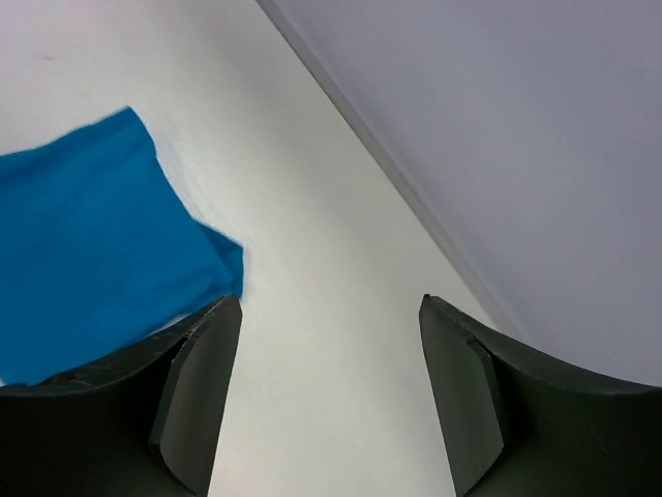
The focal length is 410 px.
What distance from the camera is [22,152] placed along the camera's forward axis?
398 mm

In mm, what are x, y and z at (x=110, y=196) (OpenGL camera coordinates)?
(-225, 52, -420)

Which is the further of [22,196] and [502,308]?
[502,308]

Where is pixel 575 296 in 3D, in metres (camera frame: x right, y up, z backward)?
(0.279, -0.056, -0.454)

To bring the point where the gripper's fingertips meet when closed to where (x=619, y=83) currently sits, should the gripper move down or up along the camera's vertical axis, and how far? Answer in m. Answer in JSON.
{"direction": "up", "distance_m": 0.150}

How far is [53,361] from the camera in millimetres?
360

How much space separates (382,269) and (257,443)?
9.55 inches

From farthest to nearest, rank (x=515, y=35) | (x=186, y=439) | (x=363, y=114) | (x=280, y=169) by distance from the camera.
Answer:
1. (x=363, y=114)
2. (x=280, y=169)
3. (x=515, y=35)
4. (x=186, y=439)

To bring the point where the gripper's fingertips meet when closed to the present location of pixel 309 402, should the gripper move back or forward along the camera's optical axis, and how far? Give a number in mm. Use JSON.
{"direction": "forward", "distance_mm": 282}

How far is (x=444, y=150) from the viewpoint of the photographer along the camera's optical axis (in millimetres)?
493

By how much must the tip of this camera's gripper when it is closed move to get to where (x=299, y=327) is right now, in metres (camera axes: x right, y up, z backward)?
(-0.031, -0.069, -0.304)

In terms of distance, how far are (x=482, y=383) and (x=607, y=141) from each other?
35.3cm

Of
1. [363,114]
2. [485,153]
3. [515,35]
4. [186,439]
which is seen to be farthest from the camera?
[363,114]

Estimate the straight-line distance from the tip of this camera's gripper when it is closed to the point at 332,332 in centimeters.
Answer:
32.4

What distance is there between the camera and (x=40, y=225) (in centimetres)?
39.2

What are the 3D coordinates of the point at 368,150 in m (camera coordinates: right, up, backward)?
(0.057, 0.133, -0.563)

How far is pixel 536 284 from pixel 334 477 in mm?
319

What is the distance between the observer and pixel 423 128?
0.501 metres

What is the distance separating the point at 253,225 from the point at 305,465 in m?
0.261

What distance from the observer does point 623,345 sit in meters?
0.439

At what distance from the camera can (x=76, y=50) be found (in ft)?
1.524

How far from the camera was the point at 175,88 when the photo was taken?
49.2 centimetres

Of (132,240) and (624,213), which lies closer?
(624,213)

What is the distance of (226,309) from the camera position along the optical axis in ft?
0.436

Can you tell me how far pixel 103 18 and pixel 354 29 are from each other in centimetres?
30.5

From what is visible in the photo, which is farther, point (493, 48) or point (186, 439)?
point (493, 48)

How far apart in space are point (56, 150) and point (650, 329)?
24.70 inches
